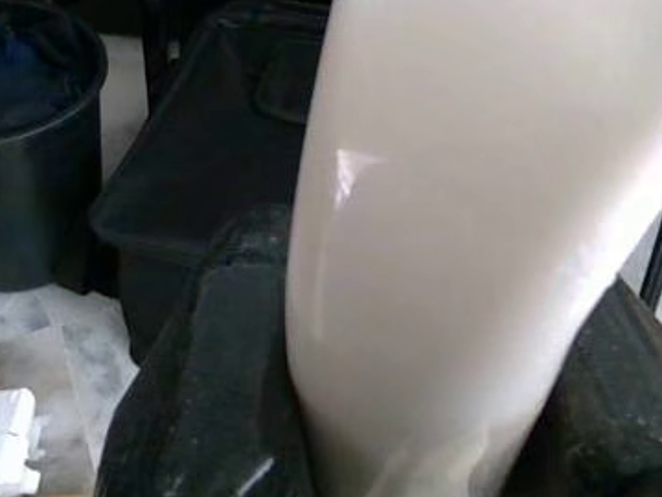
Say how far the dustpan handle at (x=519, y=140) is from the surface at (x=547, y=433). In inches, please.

Approximately 1.0 in.

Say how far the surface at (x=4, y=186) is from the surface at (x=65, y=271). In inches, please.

Approximately 6.7 in.

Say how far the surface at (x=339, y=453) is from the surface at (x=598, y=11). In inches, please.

Approximately 1.7 in.

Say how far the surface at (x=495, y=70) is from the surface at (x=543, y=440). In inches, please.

Approximately 1.3 in.

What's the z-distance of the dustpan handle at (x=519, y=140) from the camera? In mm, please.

Approximately 68 mm.

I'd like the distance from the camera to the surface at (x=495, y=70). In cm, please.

Approximately 6.8 cm.

